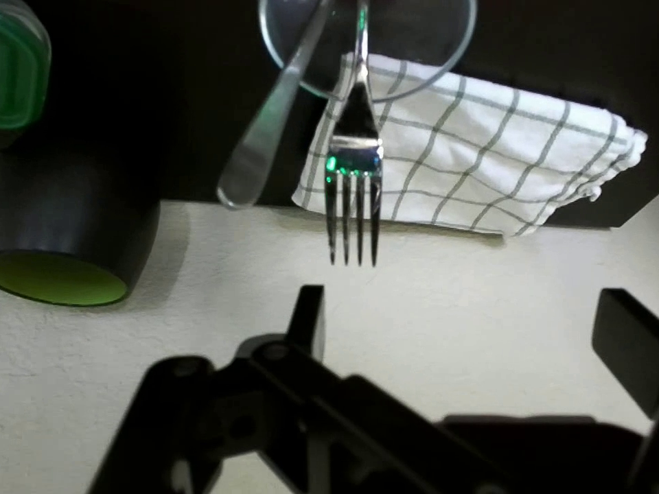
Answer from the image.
Tell me the distance between the camera and the surface at (x=644, y=158). Tell me briefly.
0.392 metres, roughly.

Tell me the distance between the camera and the surface at (x=7, y=52). Tell me briefly.
0.270 metres, roughly.

Tell me the distance between the camera and the surface at (x=449, y=135). Tell me briefly.
0.348 metres, roughly.

Tell me the distance between the camera and the surface at (x=26, y=250). Tell me briefly.
0.304 metres, roughly.

Tell me the distance between the camera and the surface at (x=193, y=173). Tell me briefly.
0.418 metres, roughly.

Tell me the distance between the camera and the surface at (x=247, y=401). Tell me briefly.
0.113 metres, roughly.

Could you check if the surface at (x=152, y=341) is closer to the camera than 0.88 metres?
Yes.

Can you estimate how far the surface at (x=449, y=135) is from the surface at (x=193, y=173)? Tell me briefly.
Estimated: 0.207 metres.

